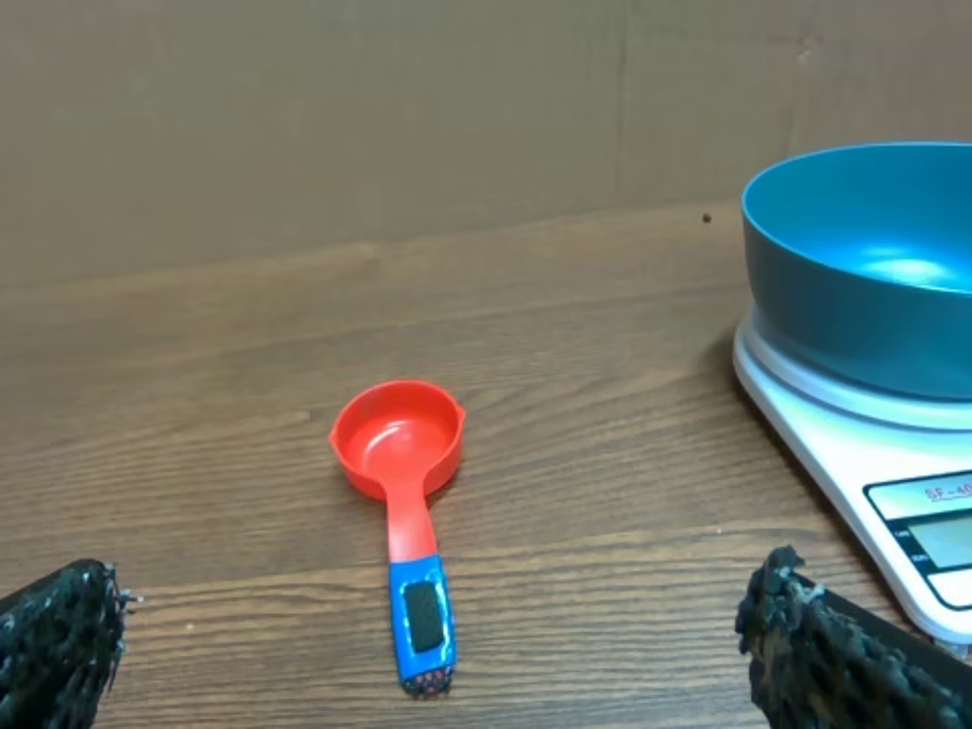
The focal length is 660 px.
* **left-right and up-down from the gripper's centerline to the blue handle at (424, 616):** Left: 1 centimeter and down: 12 centimeters.
* **the white scale at (946, 531) left or right of hand:** Right.
* **lateral correction for the blue bowl at (916, 266):** Right.
* **gripper advance to level with the blue bowl at (916, 266):** 27 centimeters.
